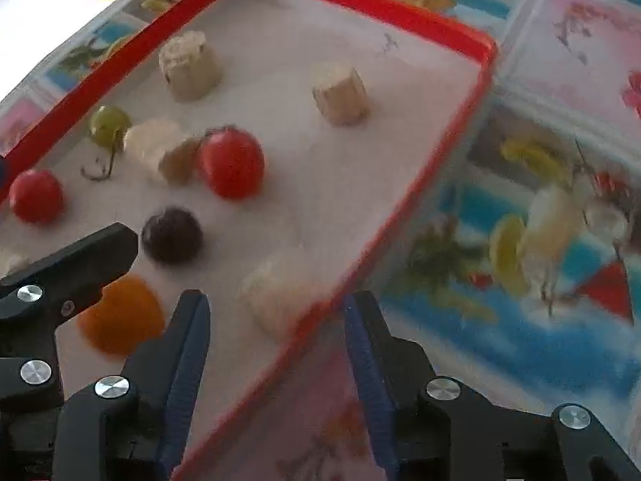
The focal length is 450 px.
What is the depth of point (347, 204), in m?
0.20
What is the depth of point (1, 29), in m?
2.19
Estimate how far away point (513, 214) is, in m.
0.18
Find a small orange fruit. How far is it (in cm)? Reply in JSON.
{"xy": [126, 316], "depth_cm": 16.3}
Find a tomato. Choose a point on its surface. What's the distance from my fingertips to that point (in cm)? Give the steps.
Where the fingertips would meet: pixel (275, 310), depth ≈ 12.9 cm
Tomato: pixel (232, 164), depth ≈ 19.8 cm
Forward = object depth − fingertip depth = 19.8 − 12.9 = 6.9 cm
Right of the fingertips ≈ -1.8 cm
Down from the fingertips ≈ -4.6 cm
Distance = √(forward² + right² + down²) = √(6.9² + (-1.8)² + (-4.6)²) = 8.5 cm
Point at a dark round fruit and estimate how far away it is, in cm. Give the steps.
Location: (171, 237)
Opposite edges: (159, 212), (184, 262)
Size in pixels = √((184 − 159)² + (262 − 212)²) = 56 px
Real size ≈ 2.4 cm
Depth = focal length × real size ÷ size in pixels = 450 × 2.4 ÷ 56 = 19.3 cm
